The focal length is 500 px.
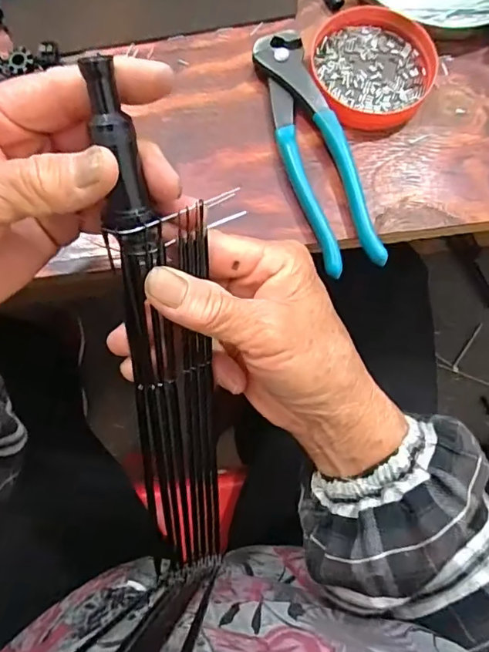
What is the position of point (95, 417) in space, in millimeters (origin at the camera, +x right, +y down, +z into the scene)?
(-138, 84, 459)

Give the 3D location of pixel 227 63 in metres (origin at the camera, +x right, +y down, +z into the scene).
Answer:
(-0.011, -0.178, 0.338)

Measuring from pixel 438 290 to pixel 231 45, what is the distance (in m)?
0.986

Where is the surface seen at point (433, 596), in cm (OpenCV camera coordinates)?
(9.3, 13.4, 24.6)

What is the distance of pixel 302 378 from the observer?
0.730 ft

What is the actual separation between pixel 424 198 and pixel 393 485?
0.182 m

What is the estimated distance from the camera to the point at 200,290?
8.67 inches

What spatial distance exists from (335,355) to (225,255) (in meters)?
0.069

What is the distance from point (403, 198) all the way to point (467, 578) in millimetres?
218

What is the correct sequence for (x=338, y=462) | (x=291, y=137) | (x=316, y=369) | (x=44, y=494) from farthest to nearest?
1. (x=44, y=494)
2. (x=291, y=137)
3. (x=338, y=462)
4. (x=316, y=369)

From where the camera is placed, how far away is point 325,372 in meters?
0.227

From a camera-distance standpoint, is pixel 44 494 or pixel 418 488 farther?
pixel 44 494

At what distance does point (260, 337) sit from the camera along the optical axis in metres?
0.215

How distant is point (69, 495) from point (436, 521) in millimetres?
336

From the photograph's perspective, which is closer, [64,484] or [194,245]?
[194,245]

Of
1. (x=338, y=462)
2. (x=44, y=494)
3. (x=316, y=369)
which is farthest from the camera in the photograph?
(x=44, y=494)

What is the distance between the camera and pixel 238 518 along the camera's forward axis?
49.1 cm

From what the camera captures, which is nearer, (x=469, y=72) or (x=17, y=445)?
(x=17, y=445)

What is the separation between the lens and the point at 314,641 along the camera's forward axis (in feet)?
0.773

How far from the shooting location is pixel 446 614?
9.70 inches

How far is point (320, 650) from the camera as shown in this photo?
22.9 cm

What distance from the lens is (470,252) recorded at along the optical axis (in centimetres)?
115.9

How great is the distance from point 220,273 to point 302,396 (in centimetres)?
6.9
